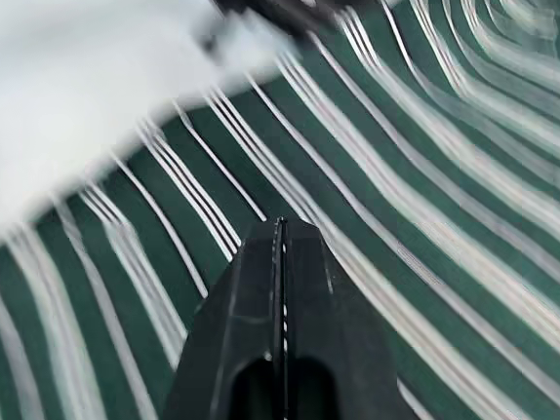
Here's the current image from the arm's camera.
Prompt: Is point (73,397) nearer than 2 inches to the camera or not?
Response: No

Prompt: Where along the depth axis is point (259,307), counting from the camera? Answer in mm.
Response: 59

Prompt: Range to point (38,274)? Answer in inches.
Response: 5.5

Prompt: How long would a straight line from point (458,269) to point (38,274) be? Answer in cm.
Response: 19.9

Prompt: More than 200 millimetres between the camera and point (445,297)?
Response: No

